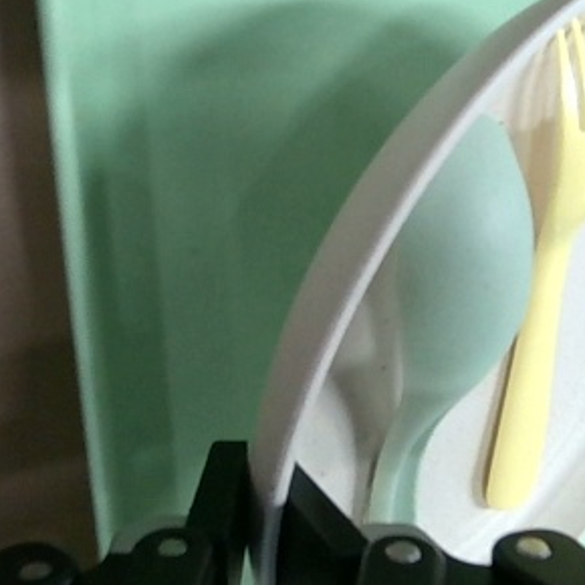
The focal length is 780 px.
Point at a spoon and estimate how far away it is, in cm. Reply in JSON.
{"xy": [462, 247], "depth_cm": 16.1}
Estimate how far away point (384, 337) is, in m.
0.175
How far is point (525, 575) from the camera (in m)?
0.106
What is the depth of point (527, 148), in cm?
18.9
